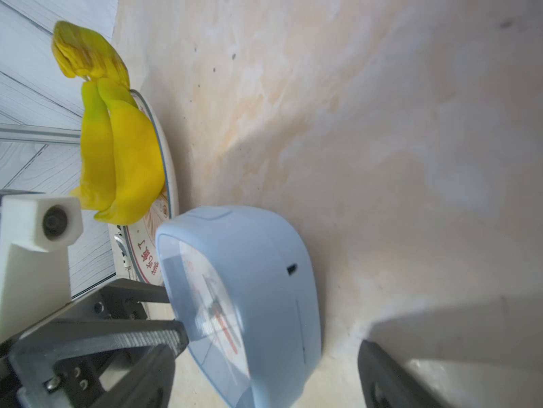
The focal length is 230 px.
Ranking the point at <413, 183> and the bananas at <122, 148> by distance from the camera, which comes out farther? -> bananas at <122, 148>
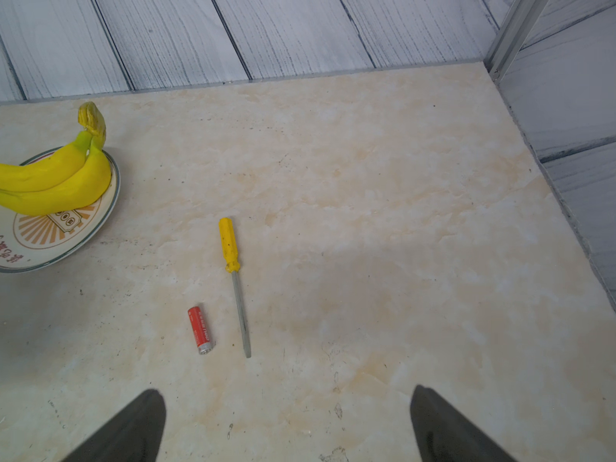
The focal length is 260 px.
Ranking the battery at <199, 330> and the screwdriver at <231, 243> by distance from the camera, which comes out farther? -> screwdriver
